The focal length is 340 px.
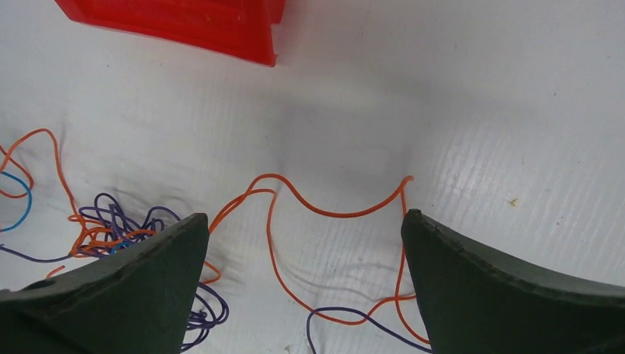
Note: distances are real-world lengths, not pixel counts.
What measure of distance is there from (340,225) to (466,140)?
0.087 m

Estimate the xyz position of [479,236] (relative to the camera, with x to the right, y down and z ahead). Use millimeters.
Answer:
(96, 34, 192)

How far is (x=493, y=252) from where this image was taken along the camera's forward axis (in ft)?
0.314

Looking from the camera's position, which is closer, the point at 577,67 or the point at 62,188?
the point at 577,67

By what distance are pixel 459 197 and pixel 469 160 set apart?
0.071ft

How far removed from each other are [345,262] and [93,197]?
0.609 ft

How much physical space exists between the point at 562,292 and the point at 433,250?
0.055 meters

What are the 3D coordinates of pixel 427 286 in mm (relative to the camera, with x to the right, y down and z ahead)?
(41, 39, 120)

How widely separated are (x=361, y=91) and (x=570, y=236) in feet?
0.458

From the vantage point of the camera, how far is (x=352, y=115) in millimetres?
192

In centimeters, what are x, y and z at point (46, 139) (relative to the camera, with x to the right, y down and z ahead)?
(-19.3, -2.7, 23.6)

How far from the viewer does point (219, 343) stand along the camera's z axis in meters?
0.243

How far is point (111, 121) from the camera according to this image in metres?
0.223

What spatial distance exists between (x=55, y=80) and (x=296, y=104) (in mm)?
172

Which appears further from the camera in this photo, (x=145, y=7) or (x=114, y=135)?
(x=114, y=135)

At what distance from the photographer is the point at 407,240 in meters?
0.144

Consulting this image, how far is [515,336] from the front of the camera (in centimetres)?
7.0

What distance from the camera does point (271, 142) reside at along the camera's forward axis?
20.5cm

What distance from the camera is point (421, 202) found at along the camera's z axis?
0.195m

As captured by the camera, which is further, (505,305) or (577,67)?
(577,67)

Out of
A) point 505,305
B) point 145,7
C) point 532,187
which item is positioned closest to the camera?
point 505,305

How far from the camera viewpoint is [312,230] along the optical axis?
0.211 meters

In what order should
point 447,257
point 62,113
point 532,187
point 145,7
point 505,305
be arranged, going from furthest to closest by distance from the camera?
point 62,113
point 532,187
point 145,7
point 447,257
point 505,305
